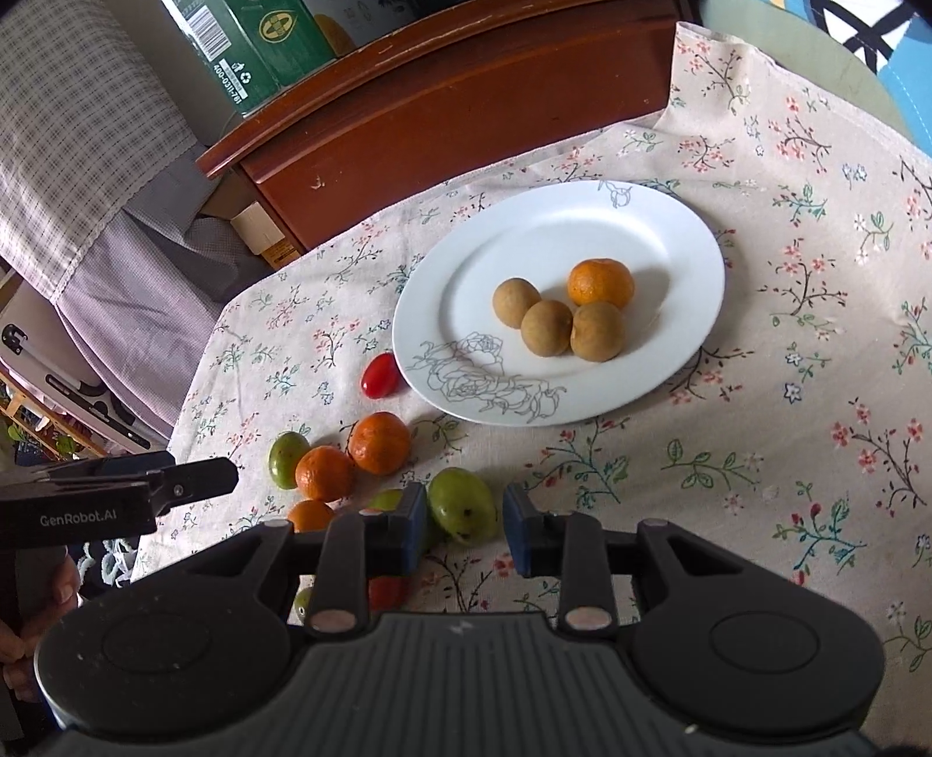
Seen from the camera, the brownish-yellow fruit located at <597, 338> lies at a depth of 19 cm.
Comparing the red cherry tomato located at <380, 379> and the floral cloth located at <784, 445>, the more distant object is the red cherry tomato.
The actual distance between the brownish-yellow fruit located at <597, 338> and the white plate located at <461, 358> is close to 8 cm.
